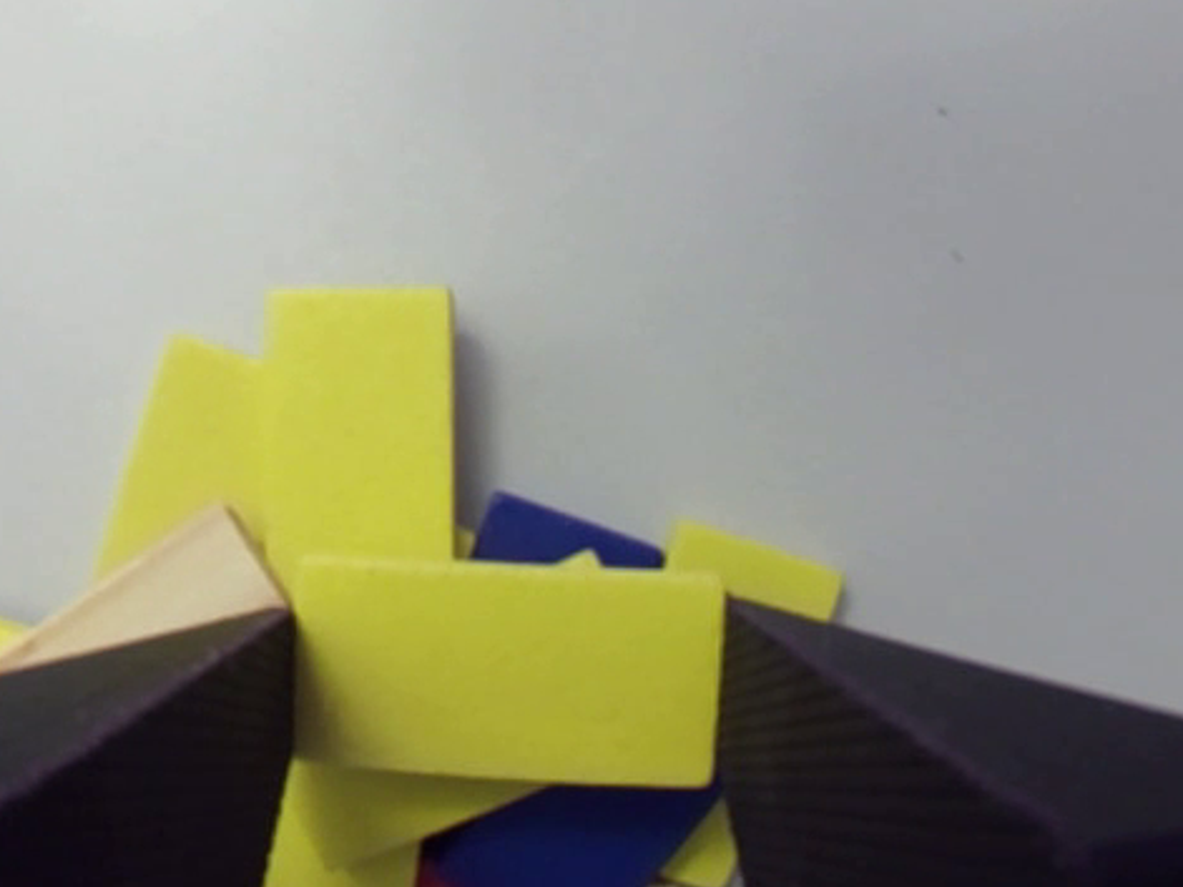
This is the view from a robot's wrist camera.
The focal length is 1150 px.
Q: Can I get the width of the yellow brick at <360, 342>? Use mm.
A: Around 21 millimeters across.
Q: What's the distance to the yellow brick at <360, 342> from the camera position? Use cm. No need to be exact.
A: Maybe 13 centimeters.
